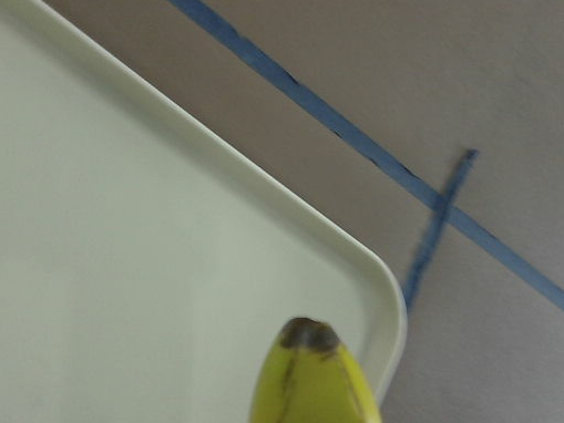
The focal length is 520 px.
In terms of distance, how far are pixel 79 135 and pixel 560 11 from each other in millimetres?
271

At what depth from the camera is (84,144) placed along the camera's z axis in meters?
0.20

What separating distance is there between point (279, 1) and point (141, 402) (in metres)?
0.18

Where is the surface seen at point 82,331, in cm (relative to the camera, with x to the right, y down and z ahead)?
(-7.3, 4.4, 18.9)

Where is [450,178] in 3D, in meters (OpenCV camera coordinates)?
(0.083, -0.016, 0.258)

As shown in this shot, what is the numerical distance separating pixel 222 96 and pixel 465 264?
0.469 ft

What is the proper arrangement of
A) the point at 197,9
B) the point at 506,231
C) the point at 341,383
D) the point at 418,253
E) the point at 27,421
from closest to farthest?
the point at 341,383, the point at 27,421, the point at 197,9, the point at 418,253, the point at 506,231

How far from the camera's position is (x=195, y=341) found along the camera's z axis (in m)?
0.20

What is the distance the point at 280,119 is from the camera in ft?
0.75

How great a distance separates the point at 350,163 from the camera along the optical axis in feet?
0.78

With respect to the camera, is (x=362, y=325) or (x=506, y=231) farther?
(x=506, y=231)

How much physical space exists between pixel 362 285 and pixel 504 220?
0.298 feet

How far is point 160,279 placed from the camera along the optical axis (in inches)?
7.90

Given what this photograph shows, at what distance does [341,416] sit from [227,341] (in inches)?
4.48

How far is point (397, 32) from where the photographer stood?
25.4 centimetres

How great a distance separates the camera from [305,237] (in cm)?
22.3

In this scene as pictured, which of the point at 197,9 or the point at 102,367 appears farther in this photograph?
the point at 197,9

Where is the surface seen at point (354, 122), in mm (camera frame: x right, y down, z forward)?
(34, -42, 241)

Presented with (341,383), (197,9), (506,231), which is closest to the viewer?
(341,383)

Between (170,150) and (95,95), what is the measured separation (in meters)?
0.04

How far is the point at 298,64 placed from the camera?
23.3 cm

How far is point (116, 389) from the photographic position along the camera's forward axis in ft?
0.63

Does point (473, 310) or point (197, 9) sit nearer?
point (197, 9)
